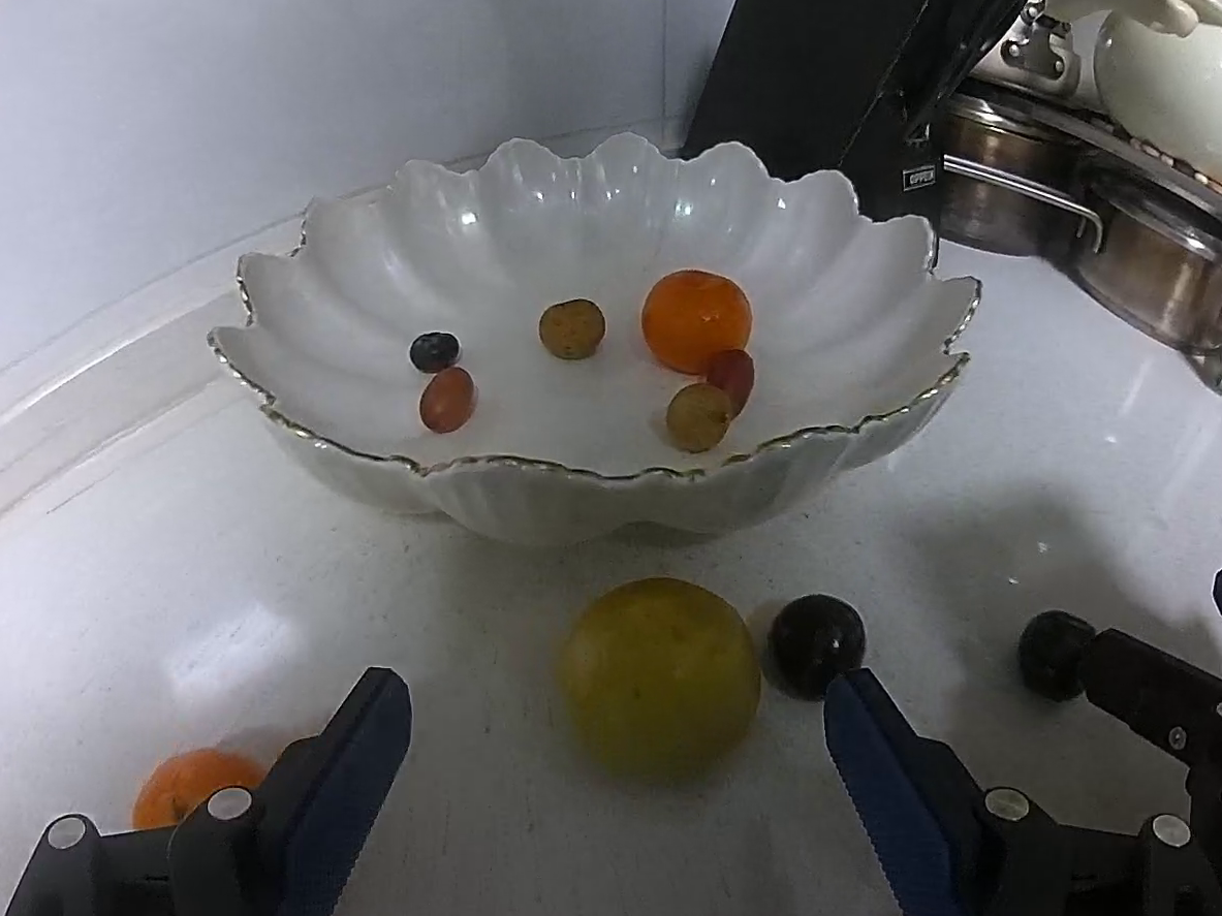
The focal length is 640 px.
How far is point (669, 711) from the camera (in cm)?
13.0
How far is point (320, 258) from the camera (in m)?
0.247
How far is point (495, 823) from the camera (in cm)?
14.2
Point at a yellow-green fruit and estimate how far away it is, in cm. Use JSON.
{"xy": [661, 678], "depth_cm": 13.0}
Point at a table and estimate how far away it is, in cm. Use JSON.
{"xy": [987, 467], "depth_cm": 23.1}
